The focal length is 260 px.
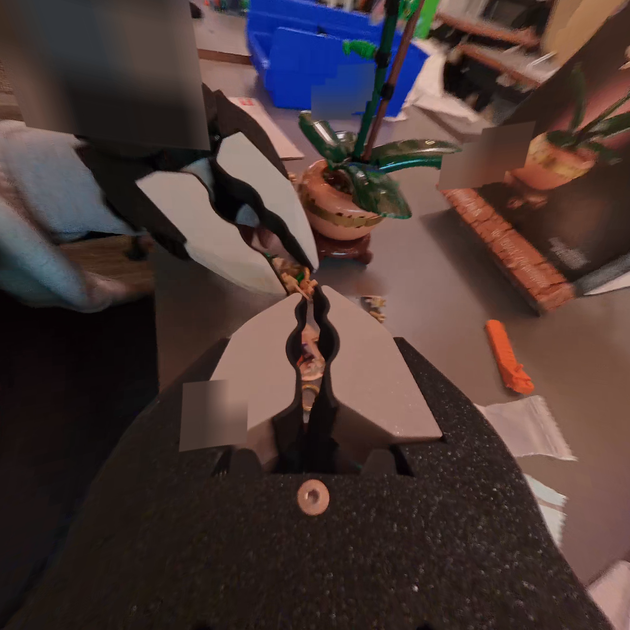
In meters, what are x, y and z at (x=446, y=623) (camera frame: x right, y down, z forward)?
(0.018, 0.043, 0.037)

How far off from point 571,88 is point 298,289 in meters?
0.337

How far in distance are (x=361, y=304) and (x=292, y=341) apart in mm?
160

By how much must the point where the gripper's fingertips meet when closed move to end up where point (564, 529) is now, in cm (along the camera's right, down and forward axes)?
(16.0, 14.8, 2.5)

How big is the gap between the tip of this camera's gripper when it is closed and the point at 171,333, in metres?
0.120

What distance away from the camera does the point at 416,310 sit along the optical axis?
10.00 inches

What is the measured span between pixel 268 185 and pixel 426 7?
1.022 metres

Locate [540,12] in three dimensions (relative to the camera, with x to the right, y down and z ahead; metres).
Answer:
(1.768, -2.376, 2.075)

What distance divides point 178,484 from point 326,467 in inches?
5.05

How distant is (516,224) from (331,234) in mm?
190

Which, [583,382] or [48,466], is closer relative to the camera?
[48,466]

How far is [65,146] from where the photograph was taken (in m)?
0.178

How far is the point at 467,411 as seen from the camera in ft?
0.228

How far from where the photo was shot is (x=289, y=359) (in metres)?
0.085

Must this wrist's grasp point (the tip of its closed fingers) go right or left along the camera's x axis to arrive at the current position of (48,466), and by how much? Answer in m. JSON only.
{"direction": "left", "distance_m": 0.205}

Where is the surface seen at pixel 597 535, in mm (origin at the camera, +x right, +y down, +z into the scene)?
(182, 142, 170)

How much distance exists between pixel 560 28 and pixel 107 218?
2.363 m

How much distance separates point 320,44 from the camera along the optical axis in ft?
1.337

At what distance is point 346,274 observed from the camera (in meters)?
0.265

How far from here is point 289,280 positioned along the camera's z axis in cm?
14.6

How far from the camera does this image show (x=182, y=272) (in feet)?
0.752

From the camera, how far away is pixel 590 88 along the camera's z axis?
0.781ft

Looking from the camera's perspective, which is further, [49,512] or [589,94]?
[589,94]

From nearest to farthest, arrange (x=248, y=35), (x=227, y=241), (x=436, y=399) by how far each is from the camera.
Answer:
1. (x=436, y=399)
2. (x=227, y=241)
3. (x=248, y=35)

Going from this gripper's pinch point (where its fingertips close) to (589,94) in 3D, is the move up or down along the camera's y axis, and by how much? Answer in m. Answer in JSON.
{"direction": "up", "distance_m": 0.187}

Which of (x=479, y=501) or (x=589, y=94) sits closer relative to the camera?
(x=479, y=501)

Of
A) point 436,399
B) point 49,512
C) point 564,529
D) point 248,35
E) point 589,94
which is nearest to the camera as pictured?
point 436,399
